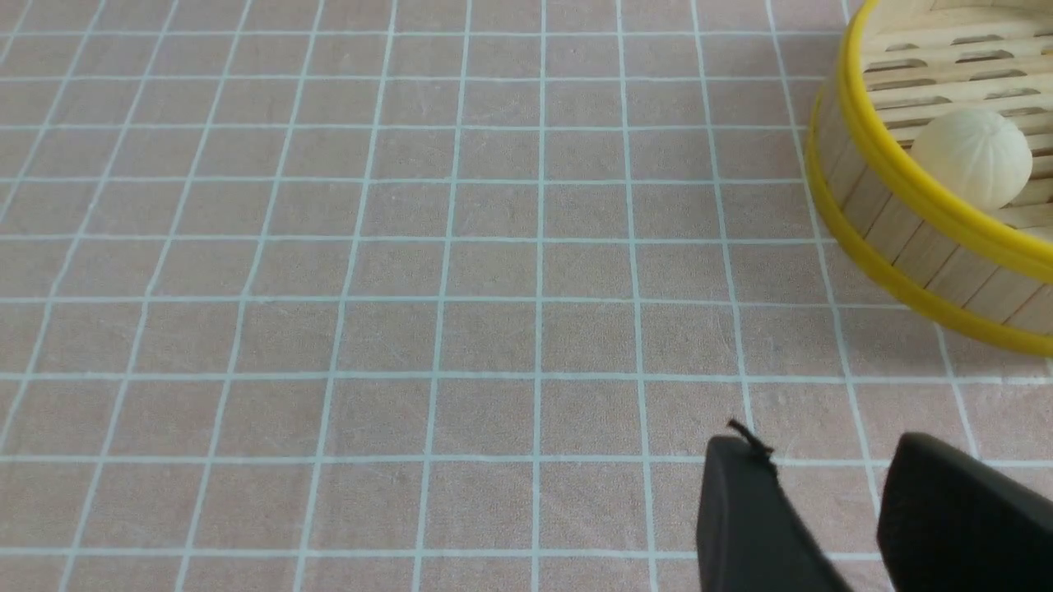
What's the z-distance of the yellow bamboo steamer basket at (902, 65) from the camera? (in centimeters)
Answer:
41.3 cm, roughly.
